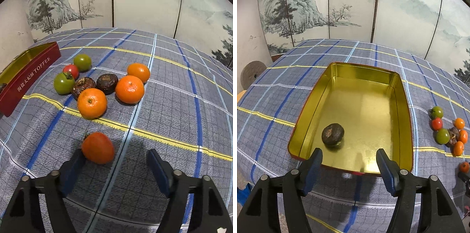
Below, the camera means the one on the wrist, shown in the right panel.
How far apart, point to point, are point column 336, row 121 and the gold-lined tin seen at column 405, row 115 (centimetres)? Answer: Looks like 13.2 cm.
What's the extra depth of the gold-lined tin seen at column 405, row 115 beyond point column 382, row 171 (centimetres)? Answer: My estimate is 9.9 cm.
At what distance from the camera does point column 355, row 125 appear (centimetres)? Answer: Estimated at 21.0 cm.
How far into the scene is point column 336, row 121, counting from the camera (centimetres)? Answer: Somewhere near 21.1 cm.
